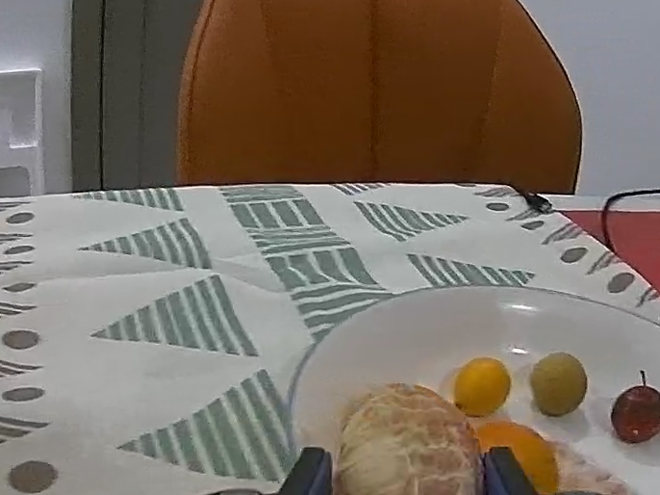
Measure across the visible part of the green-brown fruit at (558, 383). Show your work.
Real size ≈ 2.8 cm
Edge pixels: (558, 353), (558, 416)
Size in pixels = 416 − 353 = 63 px
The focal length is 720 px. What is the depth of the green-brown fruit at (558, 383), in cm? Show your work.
Depth = focal length × real size ÷ size in pixels = 720 × 2.8 ÷ 63 = 32.0 cm
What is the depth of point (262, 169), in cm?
66.7
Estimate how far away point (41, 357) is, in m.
0.289
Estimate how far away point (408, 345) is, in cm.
30.4
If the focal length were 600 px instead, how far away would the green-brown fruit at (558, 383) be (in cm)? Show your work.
Depth = focal length × real size ÷ size in pixels = 600 × 2.8 ÷ 63 = 26.7 cm
